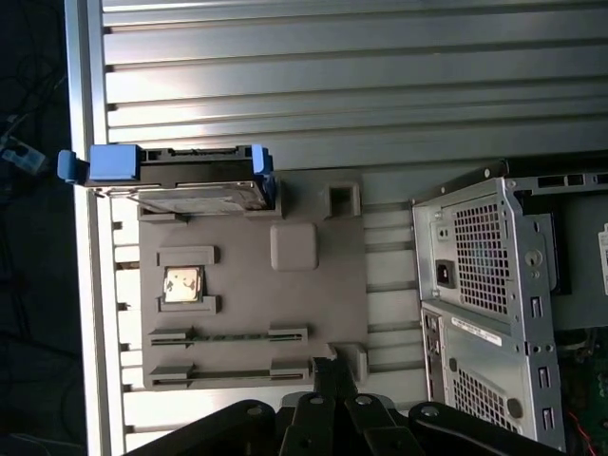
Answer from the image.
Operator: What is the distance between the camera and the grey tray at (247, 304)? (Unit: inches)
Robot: Somewhere near 14.3 inches.
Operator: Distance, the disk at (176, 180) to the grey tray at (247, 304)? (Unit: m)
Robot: Close to 0.176 metres.
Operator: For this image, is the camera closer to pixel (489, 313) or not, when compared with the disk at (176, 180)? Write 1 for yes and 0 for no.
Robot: 0
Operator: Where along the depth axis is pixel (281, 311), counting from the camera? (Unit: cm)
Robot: It's 36.3 centimetres away.
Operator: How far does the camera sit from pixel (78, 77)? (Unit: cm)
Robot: Estimated at 36.9 centimetres.
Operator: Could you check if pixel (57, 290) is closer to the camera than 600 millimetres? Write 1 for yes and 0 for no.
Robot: 0
